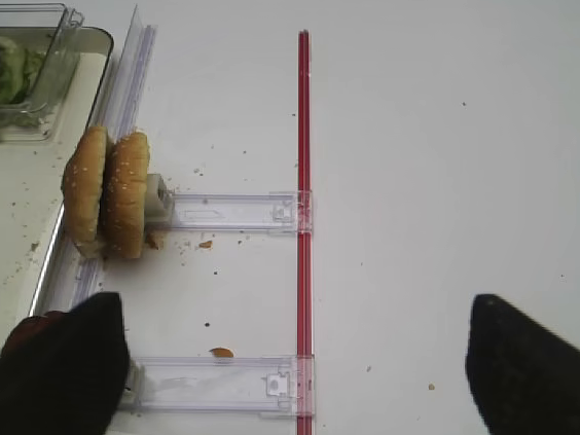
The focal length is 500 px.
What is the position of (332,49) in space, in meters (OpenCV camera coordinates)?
(0.045, -0.176, 0.518)

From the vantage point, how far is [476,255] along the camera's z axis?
0.394 meters

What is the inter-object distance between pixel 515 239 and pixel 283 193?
0.191m

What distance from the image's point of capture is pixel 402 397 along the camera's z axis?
1.121 ft

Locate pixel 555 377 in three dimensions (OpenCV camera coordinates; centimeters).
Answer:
(4.4, 2.6, 8.4)

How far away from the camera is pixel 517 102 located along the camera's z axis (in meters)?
0.478

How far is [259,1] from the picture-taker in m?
0.560

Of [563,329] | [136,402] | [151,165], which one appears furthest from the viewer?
[151,165]

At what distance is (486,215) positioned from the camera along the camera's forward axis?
0.413 meters

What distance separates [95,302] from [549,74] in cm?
51.8

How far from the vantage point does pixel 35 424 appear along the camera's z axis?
0.085 metres

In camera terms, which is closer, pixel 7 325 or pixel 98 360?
pixel 98 360

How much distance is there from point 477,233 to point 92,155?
11.57 inches

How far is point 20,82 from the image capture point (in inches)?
18.19

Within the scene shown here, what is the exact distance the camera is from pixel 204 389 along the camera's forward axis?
0.344m

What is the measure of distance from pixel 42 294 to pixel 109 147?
0.117m

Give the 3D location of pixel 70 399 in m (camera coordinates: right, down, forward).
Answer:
(-0.040, 0.033, 0.096)

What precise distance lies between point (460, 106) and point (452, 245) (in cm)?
15.4

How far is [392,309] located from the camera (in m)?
0.372

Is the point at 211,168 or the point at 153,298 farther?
the point at 211,168

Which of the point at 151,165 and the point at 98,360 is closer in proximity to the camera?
the point at 98,360

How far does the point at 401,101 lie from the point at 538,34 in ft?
0.613

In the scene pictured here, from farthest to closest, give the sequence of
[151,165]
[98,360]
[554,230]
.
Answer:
[151,165] > [554,230] > [98,360]
